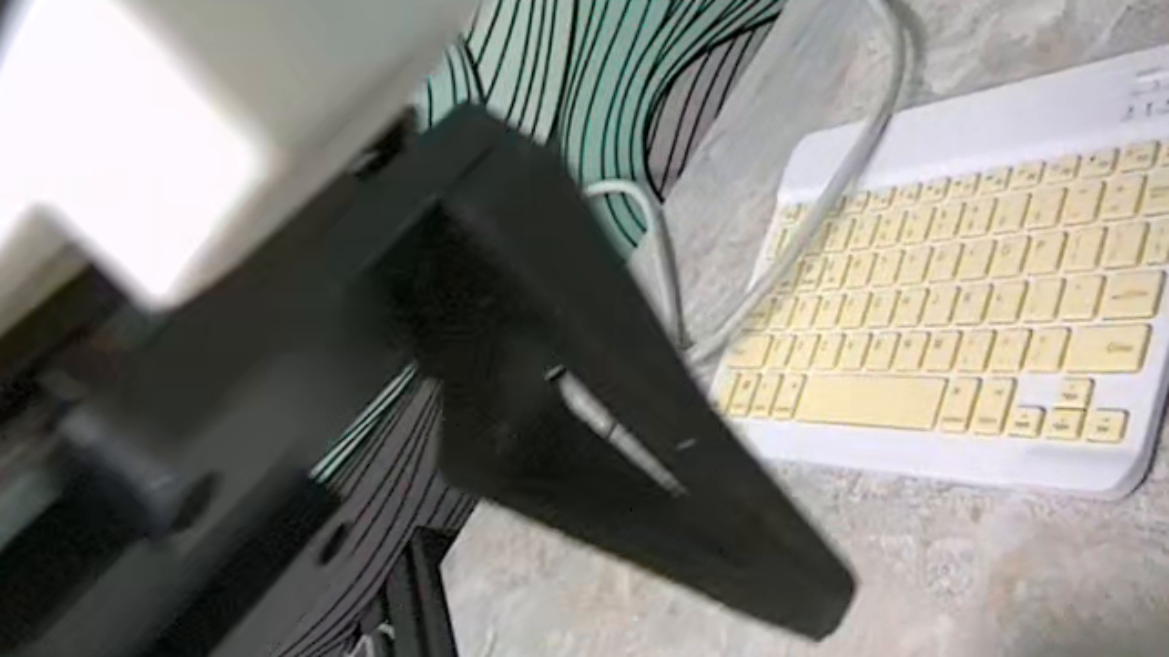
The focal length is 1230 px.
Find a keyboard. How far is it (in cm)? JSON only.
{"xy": [971, 335], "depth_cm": 43.0}
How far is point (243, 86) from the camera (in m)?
0.099
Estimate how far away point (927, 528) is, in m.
0.411
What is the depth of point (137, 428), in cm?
15.2
